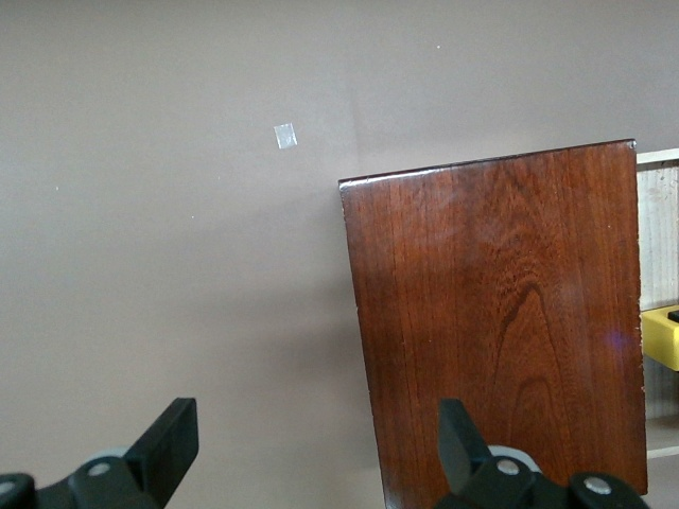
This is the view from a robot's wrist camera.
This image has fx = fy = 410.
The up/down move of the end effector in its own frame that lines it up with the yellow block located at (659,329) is 3.5 centimeters down.
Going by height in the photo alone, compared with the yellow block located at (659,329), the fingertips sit lower.
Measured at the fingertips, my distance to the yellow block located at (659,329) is 43.5 centimeters.
